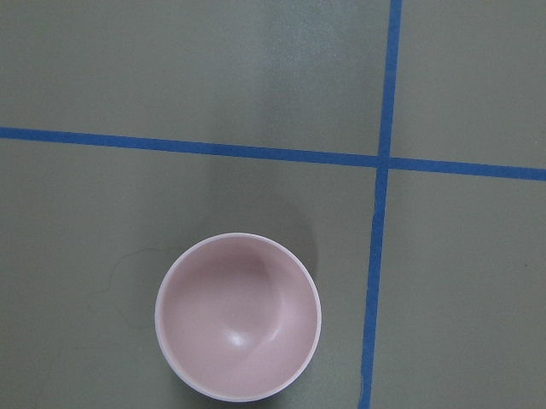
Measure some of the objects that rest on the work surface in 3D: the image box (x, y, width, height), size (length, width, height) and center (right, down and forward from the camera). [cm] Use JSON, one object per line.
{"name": "pink bowl", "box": [155, 233, 167, 169], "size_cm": [12.0, 11.8, 6.0], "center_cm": [-2.5, 8.3, 31.9]}

